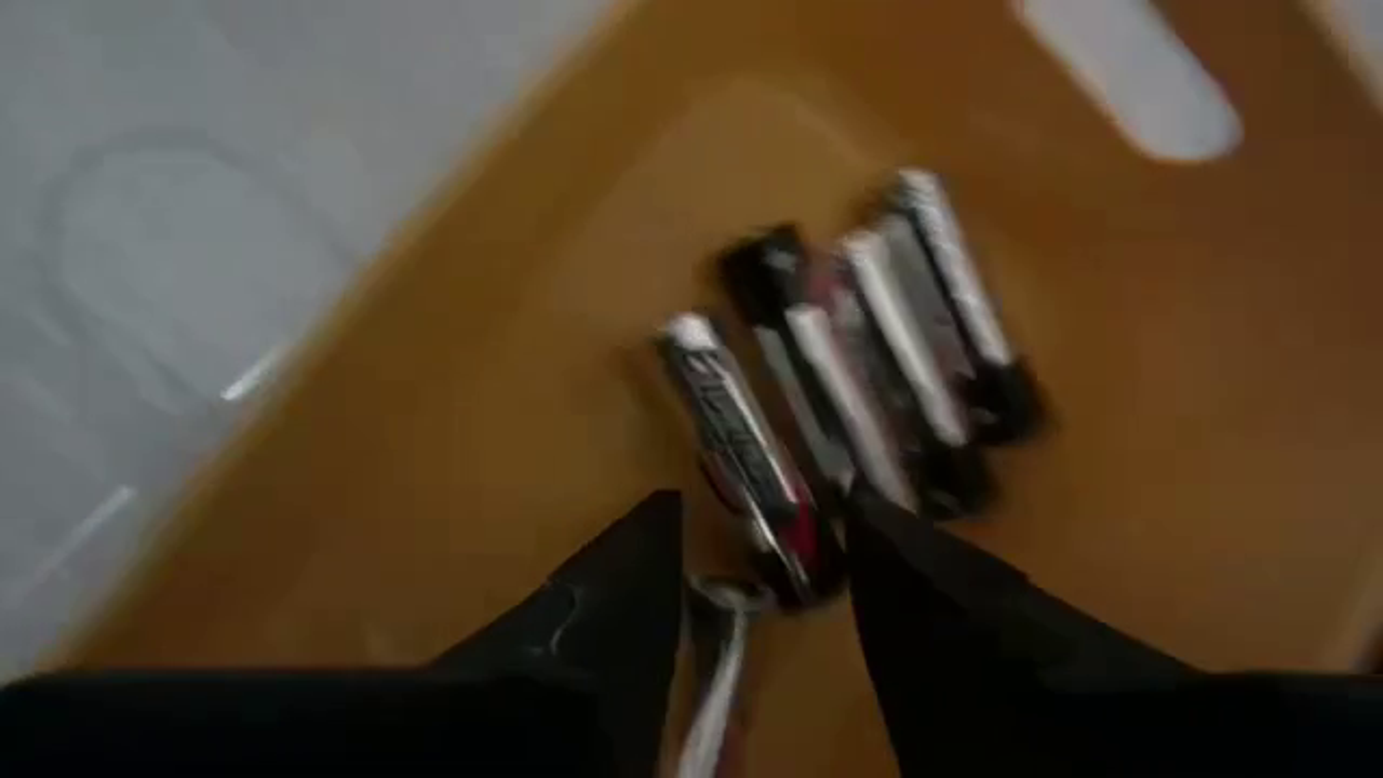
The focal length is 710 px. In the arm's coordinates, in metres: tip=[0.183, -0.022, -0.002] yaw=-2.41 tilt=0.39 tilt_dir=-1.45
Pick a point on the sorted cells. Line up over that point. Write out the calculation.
Sorted cells: at (850, 400)
Going straight down, the gripper lands at: (765, 512)
Error right in the picture ≈ 0.012 m
Error up in the picture ≈ 0.018 m
Picture right, in the arm's axes = (cos(yaw), sin(yaw)) = (cos(-2.41), sin(-2.41)) = (-0.744, -0.668)
Picture up, in the arm's axes = (-sin(yaw), cos(yaw)) = (0.668, -0.744)
Move = error right · picture right + error up · picture up = 0.012 · (-0.744, -0.668) + 0.018 · (0.668, -0.744) = (0.003, -0.021) m
New position = tip + move = (0.183, -0.022) + (0.003, -0.021) = (0.186, -0.043) m
Distance to move = √(0.003² + (-0.021)²) = 0.021 m
Lined up to begin with (within 0.02 m)? 0.021 ≥ 0.02, so no
